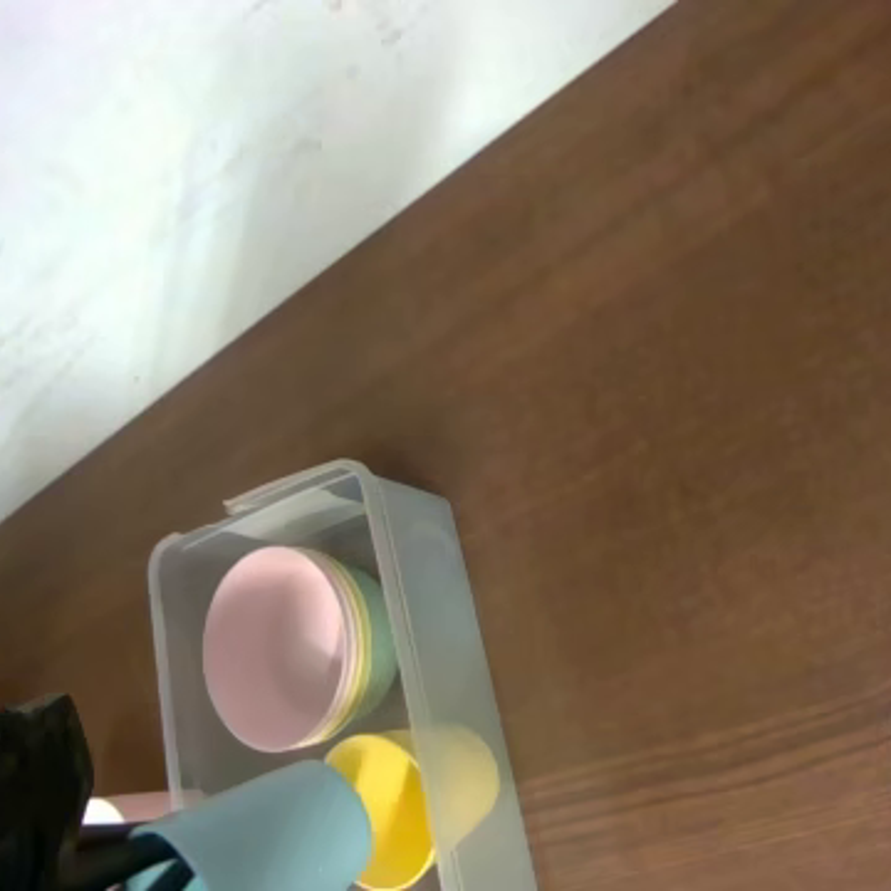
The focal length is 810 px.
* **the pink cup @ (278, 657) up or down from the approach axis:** down
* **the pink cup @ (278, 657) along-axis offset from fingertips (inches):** 13
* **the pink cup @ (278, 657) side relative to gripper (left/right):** left
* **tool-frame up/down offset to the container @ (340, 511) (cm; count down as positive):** 17
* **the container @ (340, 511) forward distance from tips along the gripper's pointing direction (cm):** 36
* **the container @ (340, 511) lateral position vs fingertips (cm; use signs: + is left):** 9
